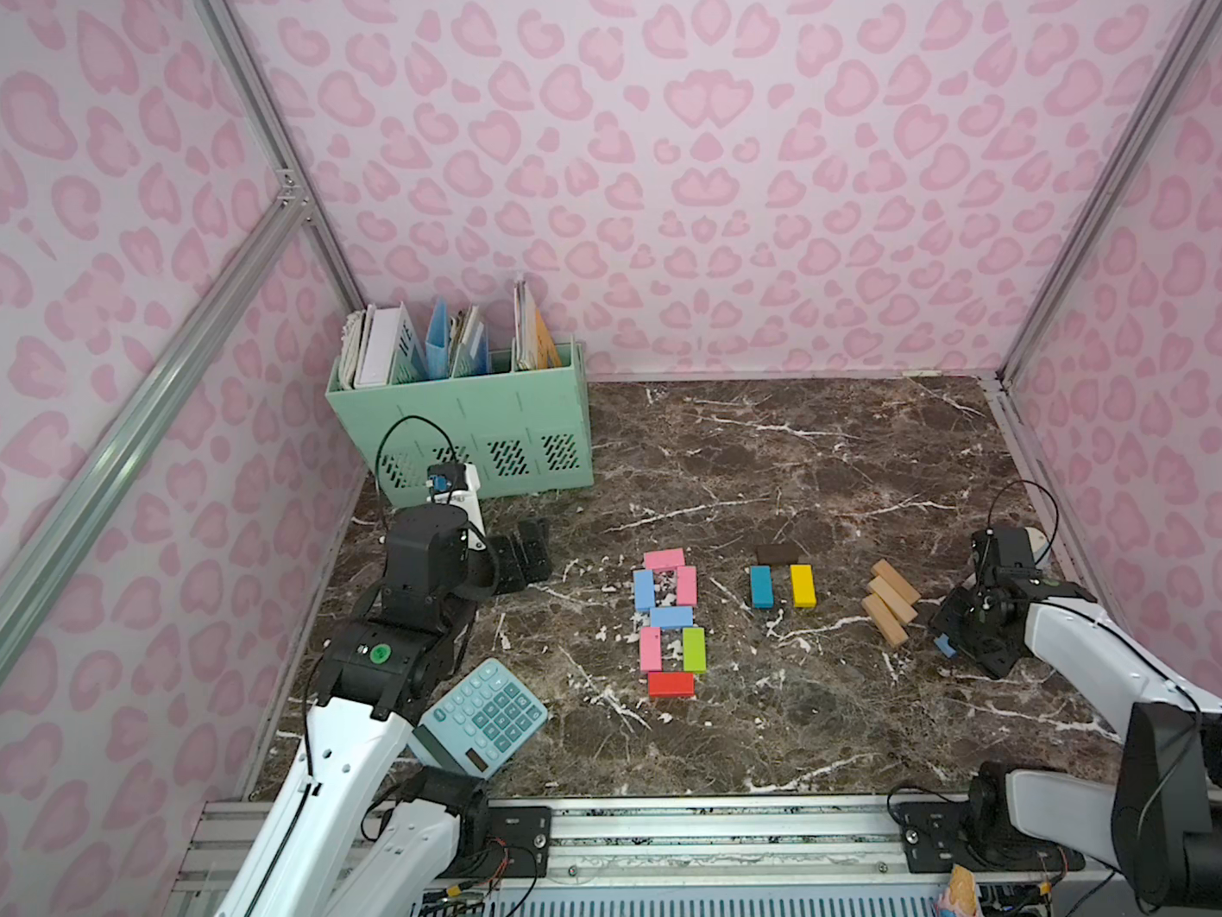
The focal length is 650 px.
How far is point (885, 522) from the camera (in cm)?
103.4
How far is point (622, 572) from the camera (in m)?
0.980
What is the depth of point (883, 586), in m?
0.948
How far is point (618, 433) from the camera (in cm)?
115.8
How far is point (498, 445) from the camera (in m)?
0.972
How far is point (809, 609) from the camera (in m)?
0.939
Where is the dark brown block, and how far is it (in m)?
(768, 553), 0.993 m
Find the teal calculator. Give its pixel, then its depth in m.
(481, 724), 0.820 m
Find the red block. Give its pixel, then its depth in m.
(665, 684), 0.867 m
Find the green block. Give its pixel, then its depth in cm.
(694, 641), 90.3 cm
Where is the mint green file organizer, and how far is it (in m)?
(525, 429), 0.954 m
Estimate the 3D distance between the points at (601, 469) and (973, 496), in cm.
61.9
